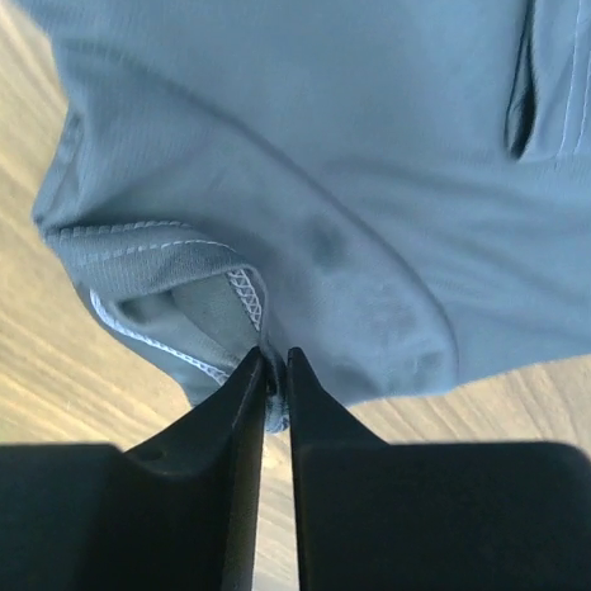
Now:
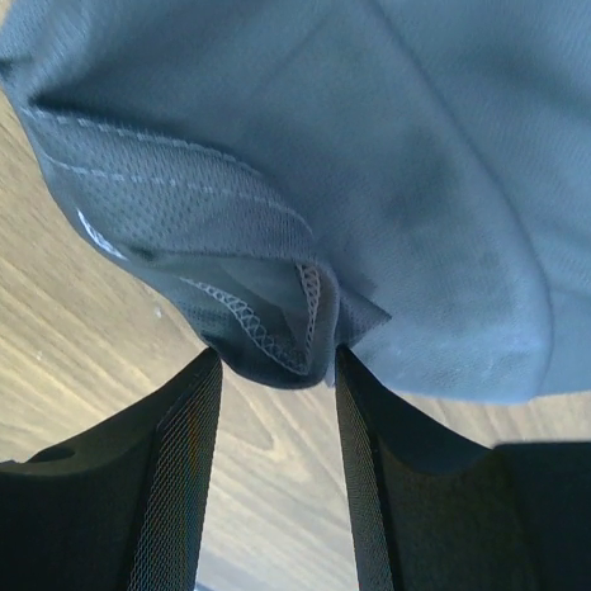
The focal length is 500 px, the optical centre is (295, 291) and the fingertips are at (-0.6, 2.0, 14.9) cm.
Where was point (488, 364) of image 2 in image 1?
[414, 364]
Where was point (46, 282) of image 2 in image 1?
[68, 348]
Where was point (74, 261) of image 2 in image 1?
[88, 331]
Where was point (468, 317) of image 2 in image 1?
[388, 332]
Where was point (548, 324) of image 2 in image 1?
[446, 328]
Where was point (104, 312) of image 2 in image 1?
[115, 365]
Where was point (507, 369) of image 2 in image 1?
[429, 366]
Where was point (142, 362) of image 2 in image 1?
[149, 399]
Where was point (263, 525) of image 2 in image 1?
[270, 527]
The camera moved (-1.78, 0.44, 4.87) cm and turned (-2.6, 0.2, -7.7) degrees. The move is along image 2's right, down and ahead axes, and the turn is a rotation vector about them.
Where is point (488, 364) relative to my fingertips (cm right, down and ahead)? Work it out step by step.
Same point in image 1: (414, 364)
Lens distortion: small
Without the rotation = (414, 364) rotated by (2.6, -0.2, 7.7) degrees = (402, 356)
Disparity in x = 402 − 488 = -86 px
Pixels from centre = 402 − 295 = 107 px
Depth = (focal length × move right − pixels from centre × move ahead) / disparity = (500 × (-1.78) − 107 × 4.87) / (-86) = (-890 − 521.09) / (-86) = -1411.09 / (-86) = 16.4 cm
Right of the camera = (x − centre x) × depth / focal length = (488 − 295) × 16.4 / 500 = 6.3 cm
Down from the camera = (y − centre y) × depth / focal length = (364 − 291) × 16.4 / 500 = 2.4 cm
From the fingertips = (right, down, depth) − fingertips = (6.3, 2.4, 16.4) − (-0.6, 2.0, 14.9) = (6.9, 0.4, 1.5) cm
Would the fingertips close on that exact spot? no
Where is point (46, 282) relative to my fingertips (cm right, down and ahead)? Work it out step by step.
Same point in image 1: (68, 348)
Lens distortion: small
Without the rotation = (68, 348) rotated by (2.6, -0.2, 7.7) degrees = (62, 294)
Disparity in x = 62 − 46 = 16 px
Pixels from centre = 62 − 295 = -233 px
Depth = (focal length × move right − pixels from centre × move ahead) / disparity = (500 × (-1.78) − (-233) × 4.87) / 16 = (-890 − (-1134.71)) / 16 = 244.71 / 16 = 15.3 cm
Right of the camera = (x − centre x) × depth / focal length = (46 − 295) × 15.3 / 500 = -7.6 cm
Down from the camera = (y − centre y) × depth / focal length = (282 − 291) × 15.3 / 500 = -0.3 cm
From the fingertips = (right, down, depth) − fingertips = (-7.6, -0.3, 15.3) − (-0.6, 2.0, 14.9) = (-7.0, -2.3, 0.4) cm
Would the fingertips close on that exact spot? no
